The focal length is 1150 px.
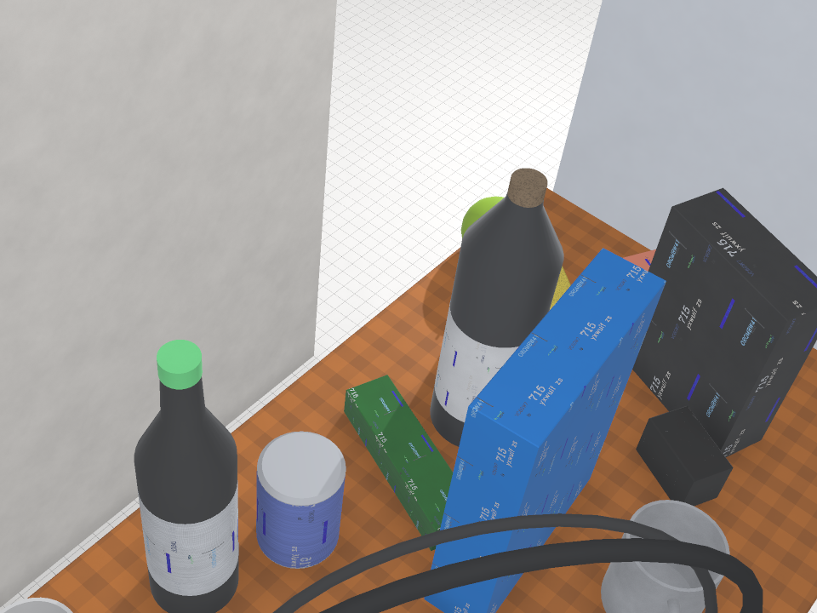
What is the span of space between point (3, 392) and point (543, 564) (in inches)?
36.04

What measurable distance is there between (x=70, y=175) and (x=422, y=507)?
55.0 cm

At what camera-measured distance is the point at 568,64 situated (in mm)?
2665

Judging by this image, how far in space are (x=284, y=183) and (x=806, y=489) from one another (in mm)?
825

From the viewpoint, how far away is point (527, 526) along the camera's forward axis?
75.8 centimetres

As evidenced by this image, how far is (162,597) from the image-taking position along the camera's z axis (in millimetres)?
961

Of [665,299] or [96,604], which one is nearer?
[96,604]

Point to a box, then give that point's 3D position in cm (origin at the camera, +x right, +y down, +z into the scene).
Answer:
(545, 421), at (9.5, 8.0, 80.1)

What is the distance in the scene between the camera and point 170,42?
1.271m

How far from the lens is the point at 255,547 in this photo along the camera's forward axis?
1027mm

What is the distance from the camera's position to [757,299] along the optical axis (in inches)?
39.73

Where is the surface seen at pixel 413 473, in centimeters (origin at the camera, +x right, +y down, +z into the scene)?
(0.4, 15.3, 105.3)

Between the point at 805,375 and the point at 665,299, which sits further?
the point at 805,375

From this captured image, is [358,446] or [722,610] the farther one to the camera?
[358,446]

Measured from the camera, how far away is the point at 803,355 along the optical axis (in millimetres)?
1062

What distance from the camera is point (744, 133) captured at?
1.251m

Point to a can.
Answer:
[299,499]

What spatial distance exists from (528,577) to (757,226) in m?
0.383

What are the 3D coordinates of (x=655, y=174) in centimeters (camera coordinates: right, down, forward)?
(29.2, -15.5, 136.2)
